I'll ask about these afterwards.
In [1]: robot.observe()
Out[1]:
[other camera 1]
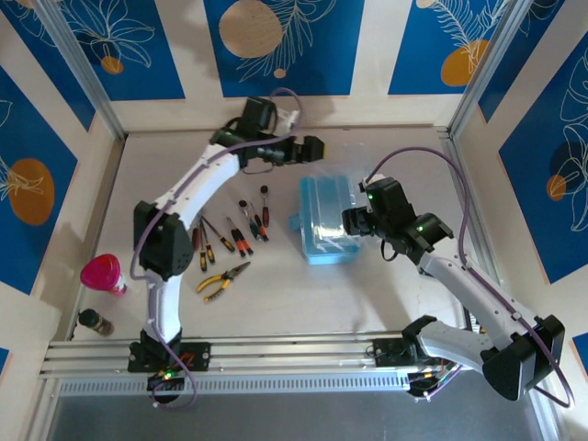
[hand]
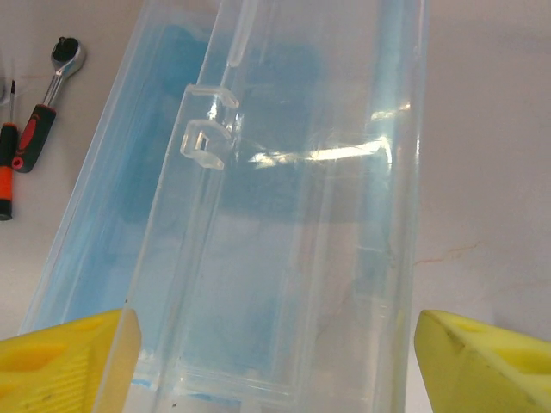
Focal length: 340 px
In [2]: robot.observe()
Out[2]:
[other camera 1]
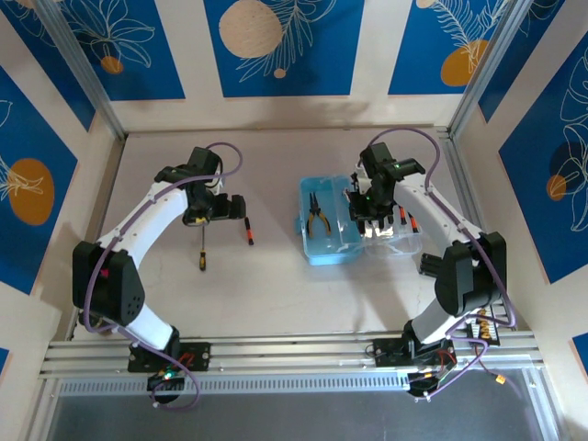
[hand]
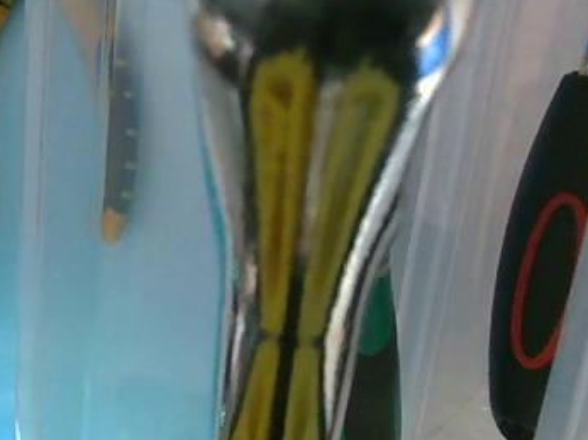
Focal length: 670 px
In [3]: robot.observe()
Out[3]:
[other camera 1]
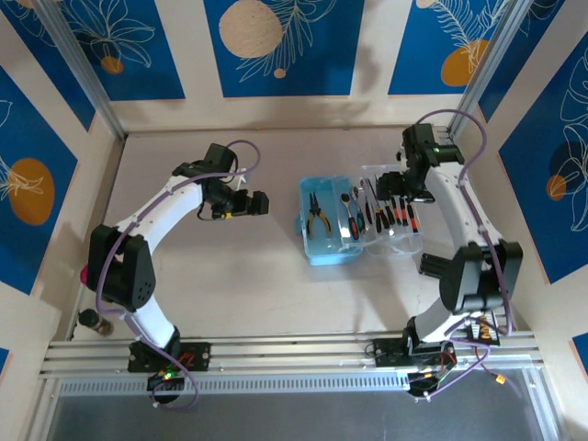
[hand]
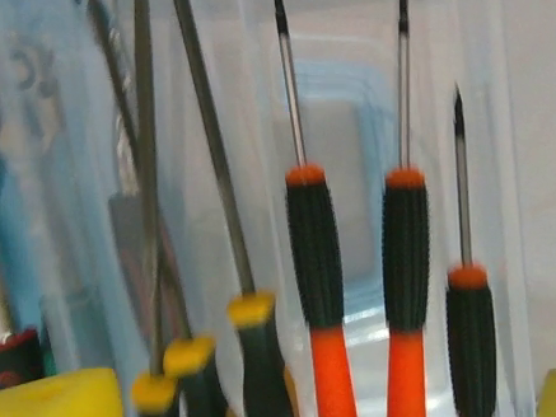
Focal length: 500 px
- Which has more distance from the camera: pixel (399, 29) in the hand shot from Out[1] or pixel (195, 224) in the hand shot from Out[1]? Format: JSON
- {"estimate": "pixel (399, 29) in the hand shot from Out[1]"}
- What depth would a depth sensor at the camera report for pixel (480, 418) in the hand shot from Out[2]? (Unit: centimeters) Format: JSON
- {"estimate_cm": 21.1}
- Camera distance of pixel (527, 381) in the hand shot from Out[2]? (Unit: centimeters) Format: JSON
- {"estimate_cm": 11.9}
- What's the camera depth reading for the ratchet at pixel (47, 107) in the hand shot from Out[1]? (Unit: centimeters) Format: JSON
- {"estimate_cm": 32.1}
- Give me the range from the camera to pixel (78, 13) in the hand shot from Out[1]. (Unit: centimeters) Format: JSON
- {"estimate_cm": 37.0}
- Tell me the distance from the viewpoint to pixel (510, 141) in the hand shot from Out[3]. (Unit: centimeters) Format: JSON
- {"estimate_cm": 23.7}
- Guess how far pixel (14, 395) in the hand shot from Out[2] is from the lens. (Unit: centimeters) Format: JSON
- {"estimate_cm": 22.4}
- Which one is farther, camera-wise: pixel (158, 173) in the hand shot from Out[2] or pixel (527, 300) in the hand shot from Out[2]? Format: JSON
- {"estimate": "pixel (158, 173) in the hand shot from Out[2]"}
